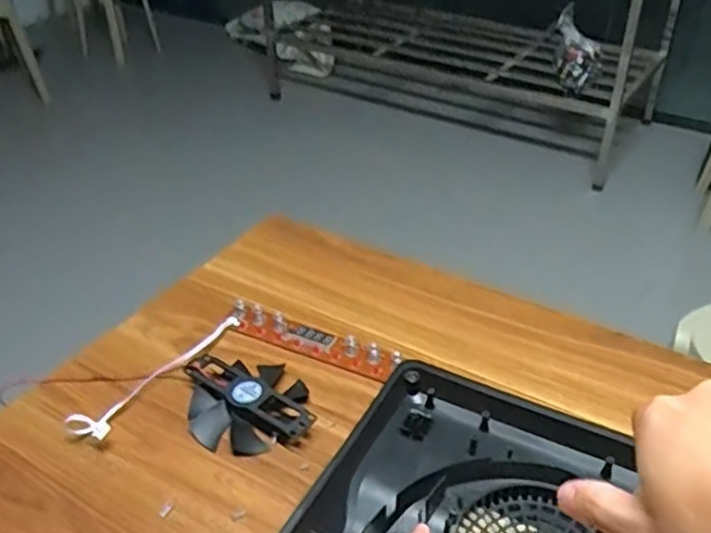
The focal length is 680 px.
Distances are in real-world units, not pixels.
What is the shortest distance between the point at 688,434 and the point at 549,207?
2.45 metres

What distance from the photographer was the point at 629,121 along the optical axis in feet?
8.14

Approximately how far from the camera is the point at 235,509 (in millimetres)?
539

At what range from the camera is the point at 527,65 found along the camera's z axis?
2484 millimetres

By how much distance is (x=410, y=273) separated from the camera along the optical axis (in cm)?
78.7

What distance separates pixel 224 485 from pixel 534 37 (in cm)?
229.6

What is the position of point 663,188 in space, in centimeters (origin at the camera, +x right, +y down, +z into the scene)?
(108.2, -27.5, 233.0)

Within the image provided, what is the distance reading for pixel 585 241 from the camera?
7.983 feet

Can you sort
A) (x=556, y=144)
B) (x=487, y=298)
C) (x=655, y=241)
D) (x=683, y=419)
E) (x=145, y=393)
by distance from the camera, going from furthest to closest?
1. (x=556, y=144)
2. (x=655, y=241)
3. (x=487, y=298)
4. (x=145, y=393)
5. (x=683, y=419)

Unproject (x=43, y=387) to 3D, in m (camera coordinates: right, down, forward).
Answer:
(-0.287, 0.111, 0.647)

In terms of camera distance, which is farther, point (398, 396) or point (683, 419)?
point (398, 396)

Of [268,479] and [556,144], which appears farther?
[556,144]

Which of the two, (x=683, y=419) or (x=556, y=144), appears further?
(x=556, y=144)

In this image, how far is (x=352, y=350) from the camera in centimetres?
67.4

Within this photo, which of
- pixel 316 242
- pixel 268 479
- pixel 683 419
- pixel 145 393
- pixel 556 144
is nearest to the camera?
pixel 683 419

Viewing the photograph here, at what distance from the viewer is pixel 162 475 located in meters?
0.58

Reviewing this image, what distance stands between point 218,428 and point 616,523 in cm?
39.8

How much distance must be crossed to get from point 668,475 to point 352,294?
53.6cm

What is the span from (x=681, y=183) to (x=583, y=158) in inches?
13.83

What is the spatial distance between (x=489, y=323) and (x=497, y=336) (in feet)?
0.07

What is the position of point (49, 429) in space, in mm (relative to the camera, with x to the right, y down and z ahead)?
(-266, 142, 611)

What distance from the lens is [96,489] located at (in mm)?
565

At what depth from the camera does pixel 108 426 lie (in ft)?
1.99
